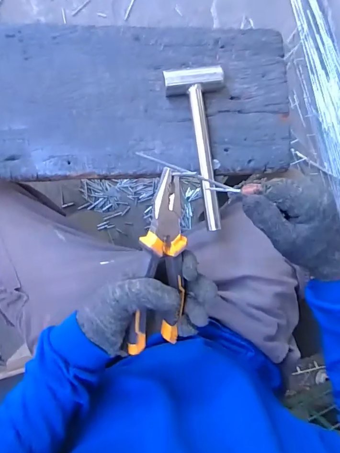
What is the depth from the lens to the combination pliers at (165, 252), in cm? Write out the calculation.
Edges: (165, 167), (143, 349)
Physical span across the line of sight ≈ 19.3 cm
Span in the image = √((165 − 143)² + (349 − 167)²) = 183 px
Focal length ≈ 330 px
Distance from the camera = focal length × physical span / span in the image = 330 × 19.3 / 183 = 34.8 cm
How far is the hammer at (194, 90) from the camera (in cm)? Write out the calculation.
Edges: (192, 69), (210, 230)
Physical span across the line of sight ≈ 26.4 cm
Span in the image = √((210 − 192)² + (230 − 69)²) = 162 px
Distance from the camera = focal length × physical span / span in the image = 330 × 26.4 / 162 = 53.8 cm
